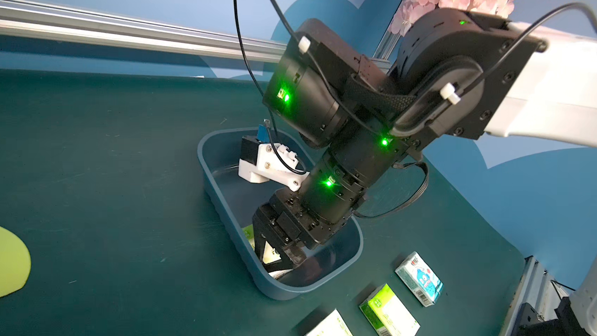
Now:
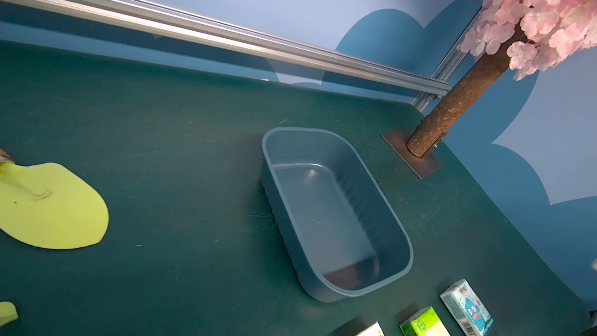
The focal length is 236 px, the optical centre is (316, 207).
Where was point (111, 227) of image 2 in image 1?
[34, 268]
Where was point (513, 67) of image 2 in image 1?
hidden
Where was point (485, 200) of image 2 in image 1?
[433, 172]
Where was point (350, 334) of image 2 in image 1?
[311, 326]
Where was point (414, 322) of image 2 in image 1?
[371, 301]
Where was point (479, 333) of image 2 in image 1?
[430, 298]
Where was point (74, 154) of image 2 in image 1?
out of view
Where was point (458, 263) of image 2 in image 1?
[409, 236]
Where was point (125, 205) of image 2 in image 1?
[49, 241]
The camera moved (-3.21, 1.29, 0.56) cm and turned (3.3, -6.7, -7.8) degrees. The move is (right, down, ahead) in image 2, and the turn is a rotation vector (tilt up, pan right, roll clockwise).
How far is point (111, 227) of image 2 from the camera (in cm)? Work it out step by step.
In image 1: (34, 268)
Lens distortion: small
Without the rotation = (34, 268) rotated by (-3.3, 6.7, 7.8) degrees = (85, 241)
Parallax in x = 85 - 111 = -26 px
Pixels from centre = 85 - 316 = -231 px
Depth = (focal length × move right - pixels from centre × move ahead) / parallax = (236 × (-3.21) - (-231) × 0.56) / (-26) = (-757.56 - (-129.36)) / (-26) = -628.2 / (-26) = 24.2 cm
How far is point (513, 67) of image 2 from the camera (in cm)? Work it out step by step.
In image 1: hidden, so can't triangulate
Depth ≈ 38.7 cm
